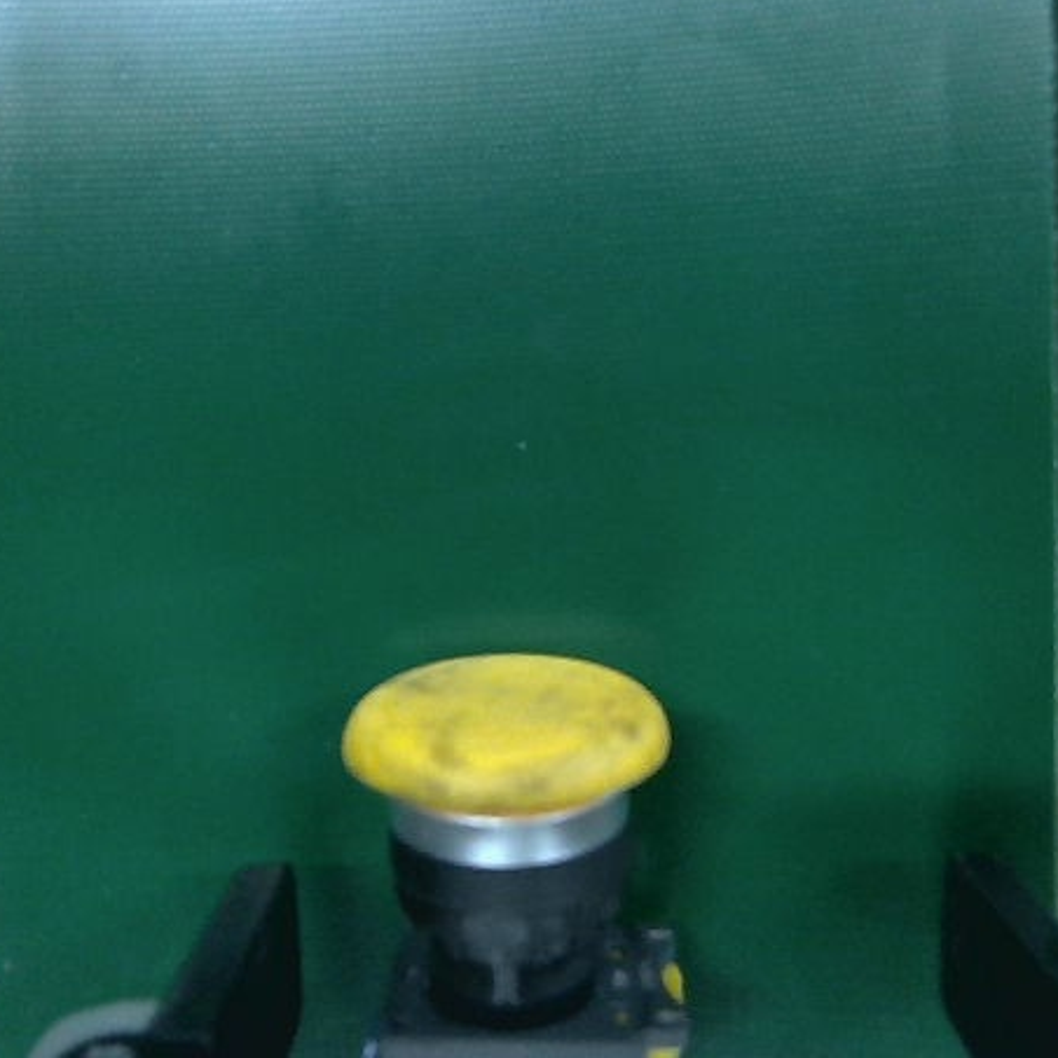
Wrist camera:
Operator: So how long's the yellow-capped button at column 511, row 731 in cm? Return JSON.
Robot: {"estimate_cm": 4}
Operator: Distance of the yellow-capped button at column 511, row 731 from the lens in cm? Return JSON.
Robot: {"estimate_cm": 13}
